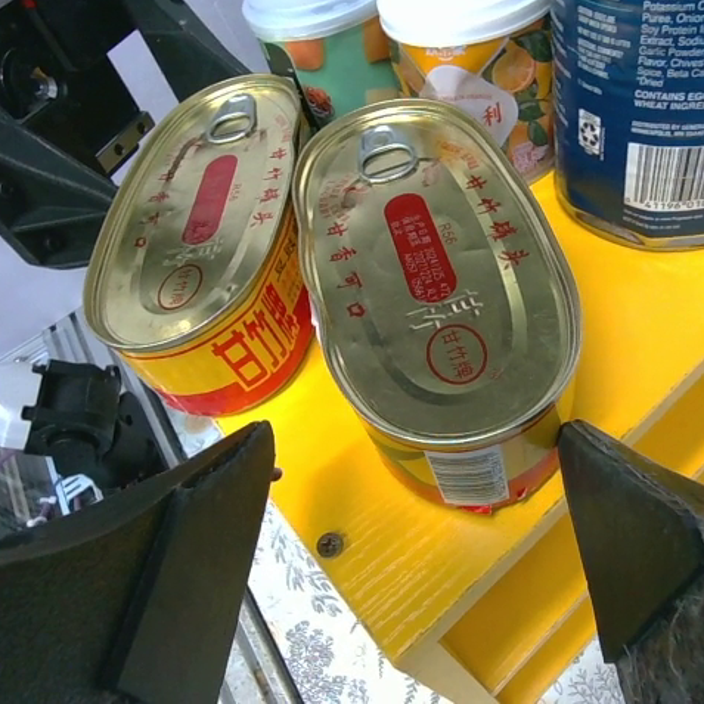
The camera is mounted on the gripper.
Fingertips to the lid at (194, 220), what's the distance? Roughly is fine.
11 centimetres
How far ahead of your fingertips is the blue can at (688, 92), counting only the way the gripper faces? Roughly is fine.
7 centimetres
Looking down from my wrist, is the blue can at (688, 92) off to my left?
no
